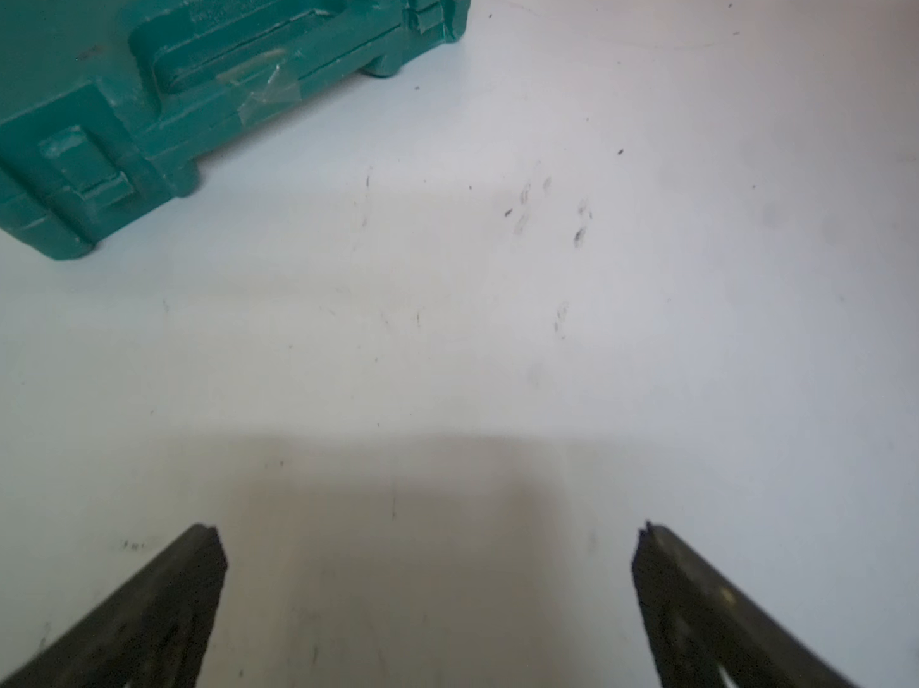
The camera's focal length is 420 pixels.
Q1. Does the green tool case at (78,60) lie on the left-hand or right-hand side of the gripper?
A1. left

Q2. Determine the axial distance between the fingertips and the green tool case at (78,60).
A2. 109 millimetres

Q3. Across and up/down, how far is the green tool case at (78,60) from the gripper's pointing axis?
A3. left by 125 millimetres / up by 94 millimetres

